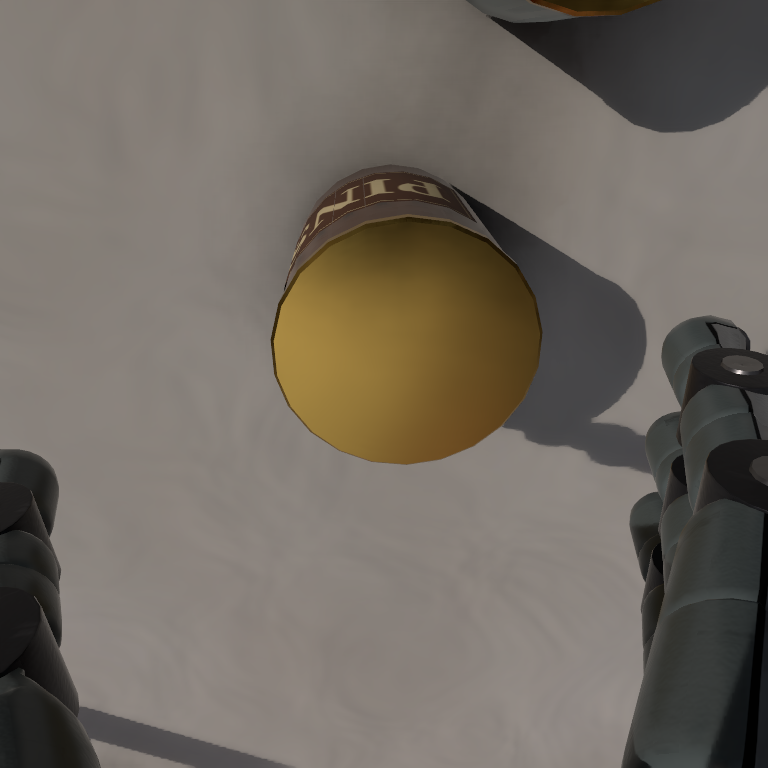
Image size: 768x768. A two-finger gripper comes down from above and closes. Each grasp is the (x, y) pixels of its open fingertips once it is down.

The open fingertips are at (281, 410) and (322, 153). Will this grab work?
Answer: Yes

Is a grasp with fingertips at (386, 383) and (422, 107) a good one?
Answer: No

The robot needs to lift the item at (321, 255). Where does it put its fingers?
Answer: [[266, 337], [535, 288]]

